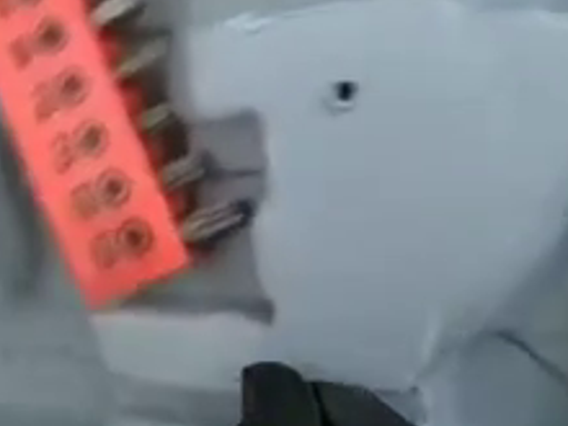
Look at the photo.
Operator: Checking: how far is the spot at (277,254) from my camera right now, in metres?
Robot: About 0.148 m
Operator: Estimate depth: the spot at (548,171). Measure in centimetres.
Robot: About 12.7 cm
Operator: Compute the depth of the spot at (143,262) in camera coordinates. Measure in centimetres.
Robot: About 15.2 cm
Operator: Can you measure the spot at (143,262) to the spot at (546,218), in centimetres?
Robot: About 7.0 cm
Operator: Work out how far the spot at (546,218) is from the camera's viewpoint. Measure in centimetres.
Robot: About 12.8 cm
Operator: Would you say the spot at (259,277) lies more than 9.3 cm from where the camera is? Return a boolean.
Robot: True
